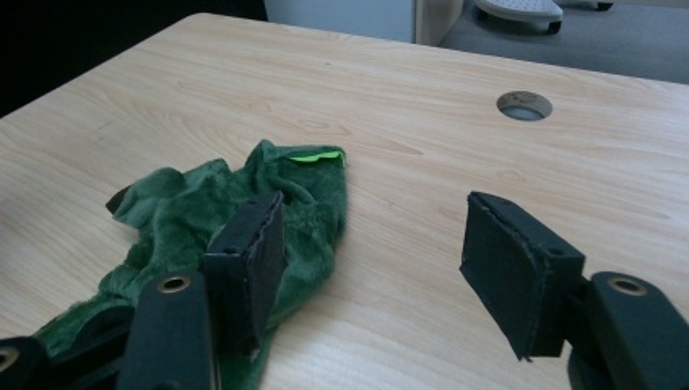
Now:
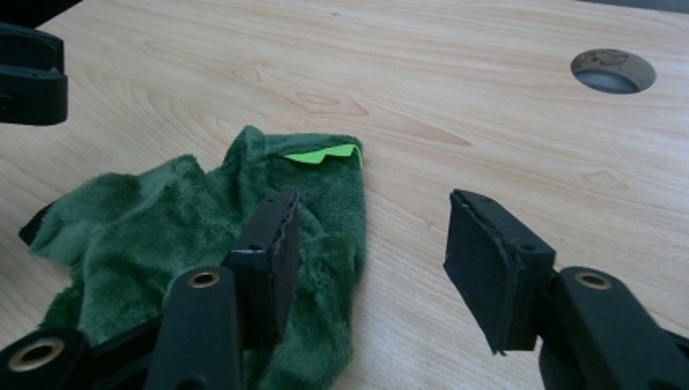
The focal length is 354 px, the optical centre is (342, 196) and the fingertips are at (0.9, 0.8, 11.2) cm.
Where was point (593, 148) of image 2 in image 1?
[506, 156]
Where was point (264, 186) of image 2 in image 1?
[276, 177]
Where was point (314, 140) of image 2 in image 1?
[311, 148]
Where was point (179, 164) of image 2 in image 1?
[214, 164]
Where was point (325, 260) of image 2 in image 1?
[319, 216]
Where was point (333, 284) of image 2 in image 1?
[322, 228]
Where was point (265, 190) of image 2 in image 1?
[276, 180]
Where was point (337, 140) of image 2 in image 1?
[327, 148]
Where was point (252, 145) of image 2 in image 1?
[267, 151]
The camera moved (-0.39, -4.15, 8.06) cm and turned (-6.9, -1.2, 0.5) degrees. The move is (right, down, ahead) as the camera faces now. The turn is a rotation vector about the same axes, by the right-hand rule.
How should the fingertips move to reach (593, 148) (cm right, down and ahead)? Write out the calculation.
Match in image 1: (506, 156)
Lens distortion: small
With the camera's turn undone = (506, 156) rotated by (6.9, 1.2, -0.5) degrees = (518, 110)
Shift in x = 518 - 593 = -75 px
Pixels from centre = 518 - 342 = 176 px
Depth = (focal length * move right - pixels from centre * move ahead) / shift = (354 * (-0.39) - 176 * 8.06) / (-75) = (-138.06 - 1418.56) / (-75) = -1556.62 / (-75) = 20.8 cm
Right of the camera ≈ 14.9 cm
Down from the camera ≈ -2.8 cm
Offset = (right, down, depth) - fingertips = (14.9, -2.8, 20.8) - (0.9, 0.8, 11.2) = (14.0, -3.6, 9.6) cm
Between the fingers? no
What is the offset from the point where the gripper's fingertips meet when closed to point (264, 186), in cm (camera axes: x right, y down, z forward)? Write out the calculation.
Match in image 1: (276, 177)
Lens distortion: small
With the camera's turn undone = (276, 177) rotated by (6.9, 1.2, -0.5) degrees = (282, 134)
Shift in y = 134 - 186 = -52 px
Pixels from centre = 134 - 196 = -62 px
Depth = (focal length * move down - pixels from centre * move ahead) / shift = (354 * (-4.15) - (-62) * 8.06) / (-52) = (-1469.1 - (-499.72)) / (-52) = -969.38 / (-52) = 18.6 cm
Right of the camera = (x - centre x) * depth / focal length = (264 - 342) * 18.6 / 354 = -4.1 cm
Down from the camera = (y - centre y) * depth / focal length = (186 - 196) * 18.6 / 354 = -0.5 cm
Offset = (right, down, depth) - fingertips = (-4.1, -0.5, 18.6) - (0.9, 0.8, 11.2) = (-5.0, -1.3, 7.4) cm
Between the fingers? no
